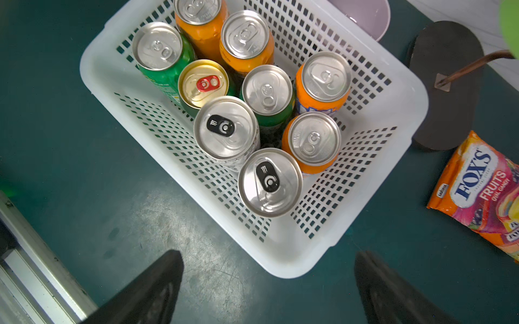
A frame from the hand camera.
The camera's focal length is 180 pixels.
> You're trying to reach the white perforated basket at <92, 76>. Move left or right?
left
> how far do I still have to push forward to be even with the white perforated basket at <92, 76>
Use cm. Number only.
16.7
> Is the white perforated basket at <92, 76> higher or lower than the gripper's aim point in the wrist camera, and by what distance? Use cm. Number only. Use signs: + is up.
7.3
